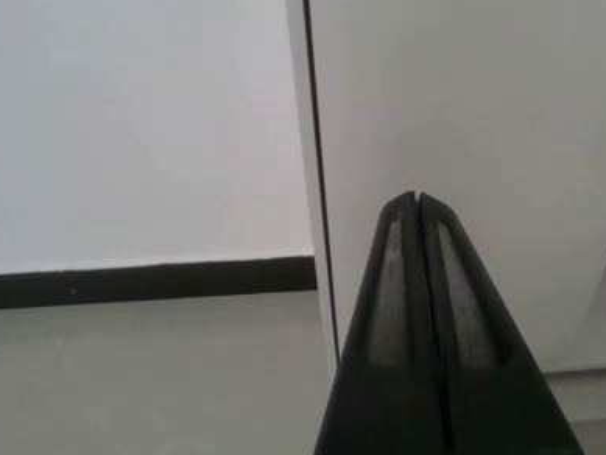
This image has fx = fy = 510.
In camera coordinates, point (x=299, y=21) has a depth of 0.299 m.
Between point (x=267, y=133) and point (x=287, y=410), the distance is 0.397 m.
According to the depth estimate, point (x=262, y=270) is 0.872 m from the camera.
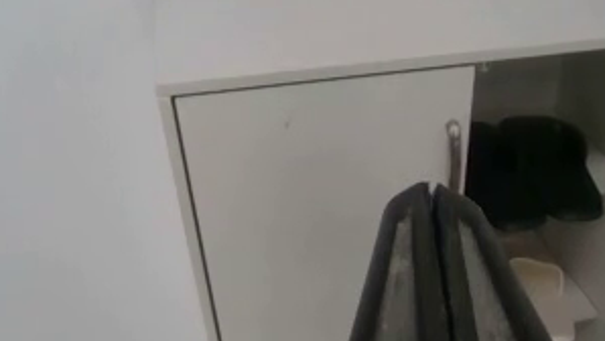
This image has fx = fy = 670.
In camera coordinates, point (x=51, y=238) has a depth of 0.964 m.
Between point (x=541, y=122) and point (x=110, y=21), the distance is 0.554 m.
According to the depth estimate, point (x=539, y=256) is 1.014 m from the camera.
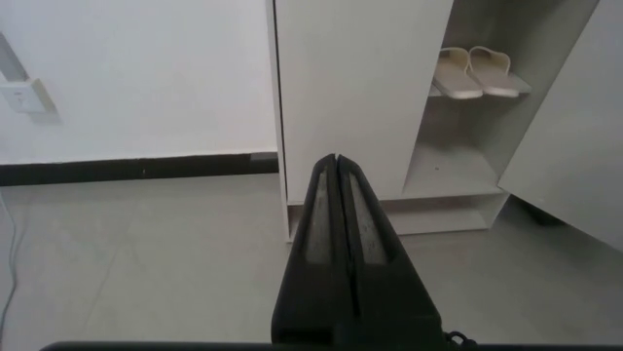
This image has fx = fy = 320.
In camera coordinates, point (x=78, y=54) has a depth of 0.757 m.
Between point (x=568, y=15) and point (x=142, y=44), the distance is 0.889 m.
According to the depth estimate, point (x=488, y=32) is 0.811 m from the camera.
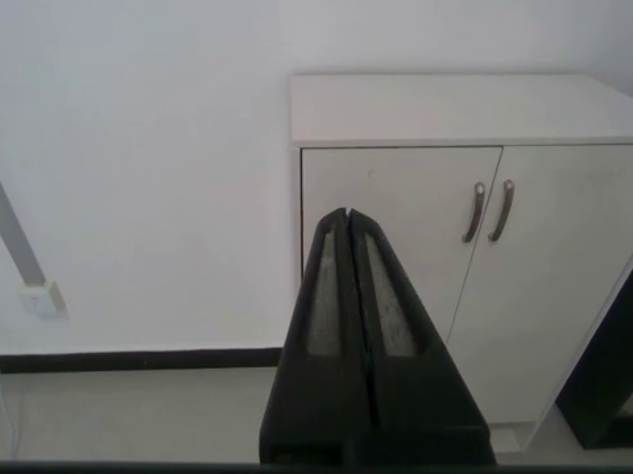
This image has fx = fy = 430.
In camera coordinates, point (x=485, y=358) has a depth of 0.831 m.
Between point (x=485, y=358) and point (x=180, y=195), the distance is 0.709 m.
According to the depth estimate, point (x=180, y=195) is 0.931 m from the camera.
